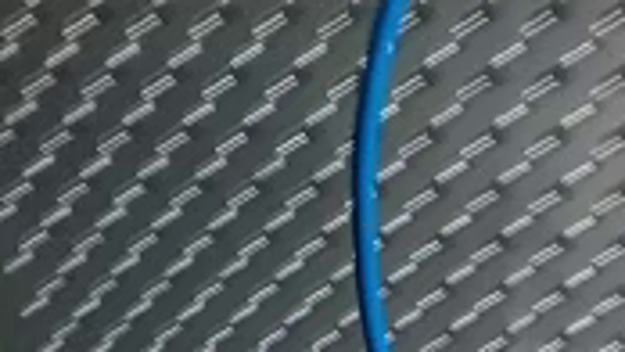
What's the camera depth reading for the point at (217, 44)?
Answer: 33.8 cm
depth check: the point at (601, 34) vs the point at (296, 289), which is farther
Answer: the point at (296, 289)
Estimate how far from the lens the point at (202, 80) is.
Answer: 34.5 cm
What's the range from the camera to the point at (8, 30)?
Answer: 35.1 cm
